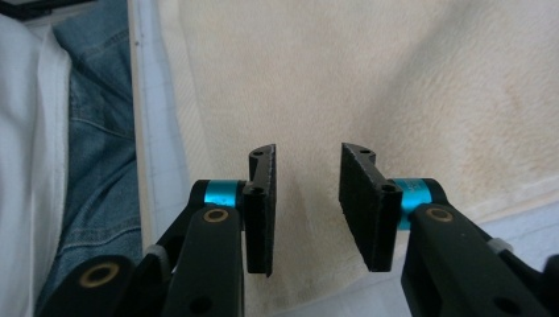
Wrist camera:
[request] What depth would a depth sensor at the camera report for the towel seen at column 368, row 73? Use a full sentence.
[reply] The depth of the towel seen at column 368, row 73 is 16.5 centimeters.
[request] Can you see whether the surface at column 516, row 52 or the surface at column 505, row 163 is farther from the camera? Use a full sentence.
[reply] Seen from the camera, of the surface at column 516, row 52 and the surface at column 505, row 163 the further one is the surface at column 516, row 52.
[request] Tell me the distance between the surface at column 17, row 251 and the towel seen at column 368, row 73. Use a full sentence.
[reply] As the crow flies, the surface at column 17, row 251 to the towel seen at column 368, row 73 is 24.0 centimeters.
